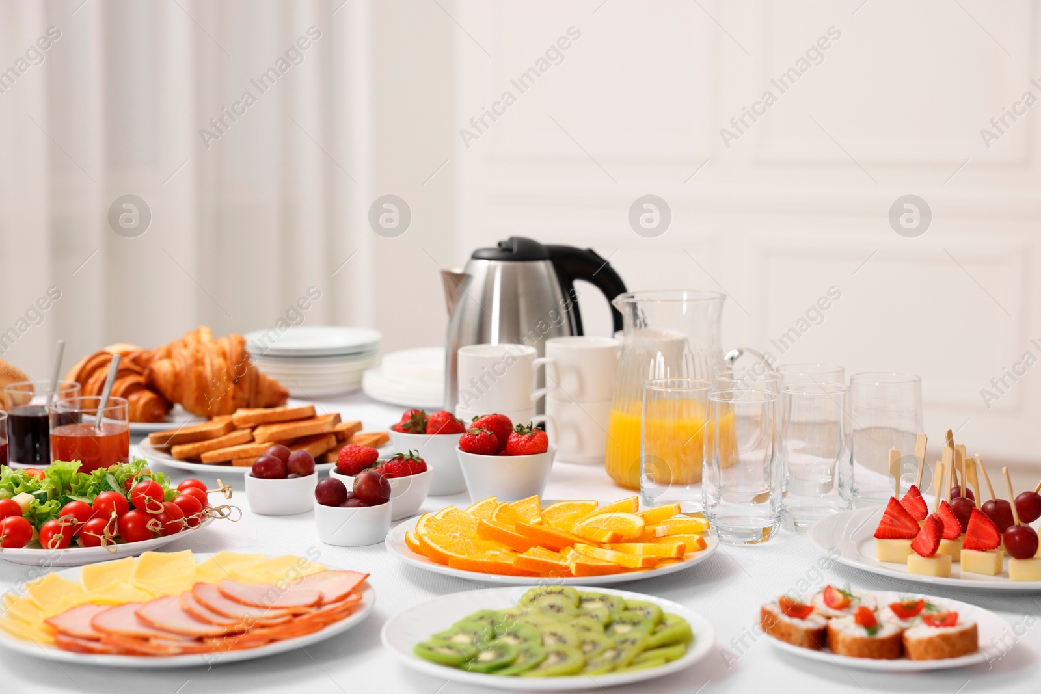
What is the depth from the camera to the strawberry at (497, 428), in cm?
209.0
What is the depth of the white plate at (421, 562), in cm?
187.7
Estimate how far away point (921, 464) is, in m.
1.915
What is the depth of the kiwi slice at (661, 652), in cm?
172.8
